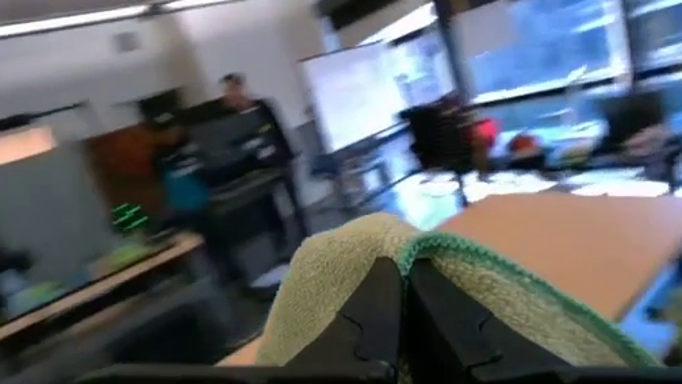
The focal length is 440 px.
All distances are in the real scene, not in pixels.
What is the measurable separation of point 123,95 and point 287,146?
153.8 centimetres

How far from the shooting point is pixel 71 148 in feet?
10.17

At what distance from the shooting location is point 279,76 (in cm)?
448.3

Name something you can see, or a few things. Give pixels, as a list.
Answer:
- cloth (321, 279)

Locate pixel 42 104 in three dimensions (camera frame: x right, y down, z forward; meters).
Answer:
(-2.301, -0.672, 3.462)

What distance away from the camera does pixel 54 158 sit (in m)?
3.04

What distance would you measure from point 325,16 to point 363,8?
0.45m

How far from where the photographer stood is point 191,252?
3.08 metres

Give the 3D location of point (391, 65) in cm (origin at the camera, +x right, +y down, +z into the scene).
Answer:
(48.6, -120.4, 419.2)

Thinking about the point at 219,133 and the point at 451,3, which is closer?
the point at 219,133

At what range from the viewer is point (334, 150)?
3771 mm

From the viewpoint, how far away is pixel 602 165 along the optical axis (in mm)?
2022

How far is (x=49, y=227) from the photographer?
9.569 feet

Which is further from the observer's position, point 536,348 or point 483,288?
point 483,288

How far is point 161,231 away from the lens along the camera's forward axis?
10.331 feet

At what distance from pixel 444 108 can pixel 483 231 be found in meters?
1.32

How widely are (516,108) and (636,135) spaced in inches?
65.86

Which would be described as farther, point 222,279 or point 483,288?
point 222,279
